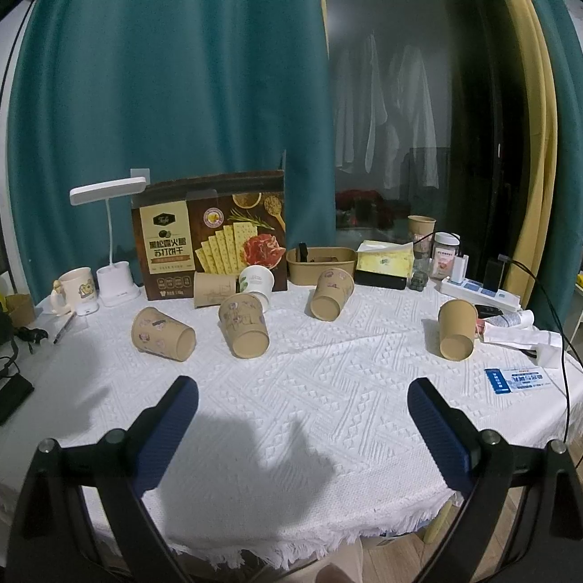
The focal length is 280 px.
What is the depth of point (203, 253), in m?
0.540
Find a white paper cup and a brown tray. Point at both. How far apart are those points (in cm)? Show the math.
White paper cup: pixel (255, 278), depth ≈ 51.8 cm
Brown tray: pixel (302, 274), depth ≈ 61.4 cm
Difference in the image plane ≈ 9.1 cm
Depth difference = 61.4 - 51.8 = 9.6 cm
Straight-line distance = sqrt(difference in the image plane^2 + depth difference^2) = sqrt(9.1^2 + 9.6^2) = 13.2 cm
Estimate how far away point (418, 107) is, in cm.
104.3
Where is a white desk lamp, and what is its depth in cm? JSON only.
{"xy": [116, 284], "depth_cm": 56.1}
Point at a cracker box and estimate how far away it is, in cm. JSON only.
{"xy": [220, 223], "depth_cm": 51.9}
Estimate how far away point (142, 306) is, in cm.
54.4
